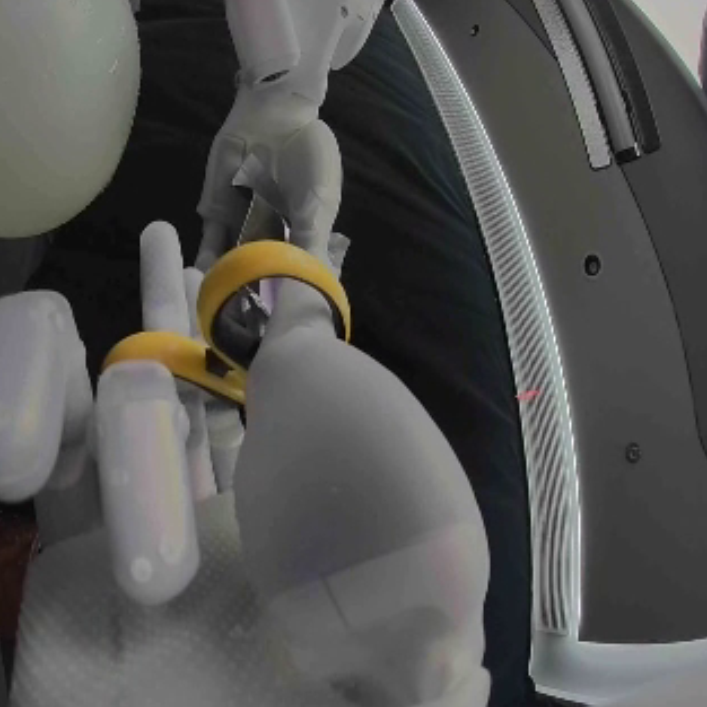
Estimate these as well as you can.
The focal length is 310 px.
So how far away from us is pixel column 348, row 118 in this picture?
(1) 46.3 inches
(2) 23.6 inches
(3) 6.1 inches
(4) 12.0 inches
1
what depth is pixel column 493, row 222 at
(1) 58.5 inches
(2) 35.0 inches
1
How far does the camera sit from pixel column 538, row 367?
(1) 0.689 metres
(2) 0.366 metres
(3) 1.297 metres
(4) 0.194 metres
3
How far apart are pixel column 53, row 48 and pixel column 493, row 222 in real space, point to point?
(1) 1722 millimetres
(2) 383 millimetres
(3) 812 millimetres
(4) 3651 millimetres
1
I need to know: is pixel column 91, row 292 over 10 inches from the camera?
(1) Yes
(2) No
1
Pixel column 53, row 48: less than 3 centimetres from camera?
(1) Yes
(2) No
2
